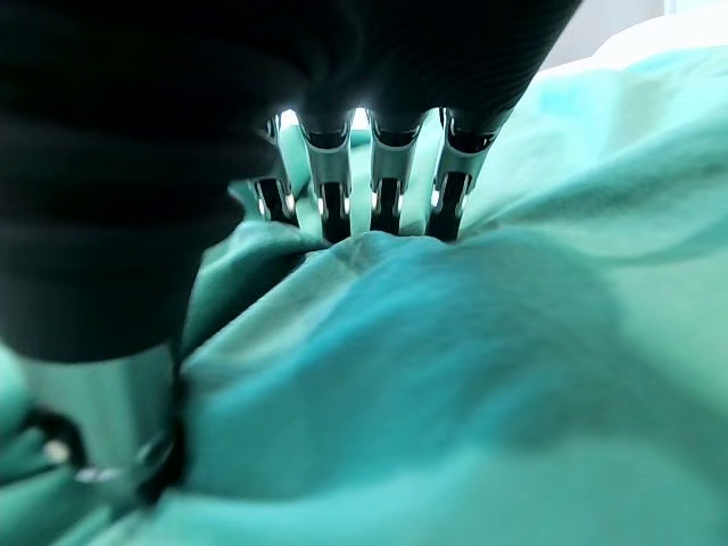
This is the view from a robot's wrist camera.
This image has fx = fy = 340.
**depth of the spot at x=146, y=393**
69 mm

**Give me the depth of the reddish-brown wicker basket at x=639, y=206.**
This photo doesn't show any reddish-brown wicker basket.

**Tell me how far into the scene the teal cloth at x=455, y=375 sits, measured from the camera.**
78 mm

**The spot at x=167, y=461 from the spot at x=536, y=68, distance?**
115 mm

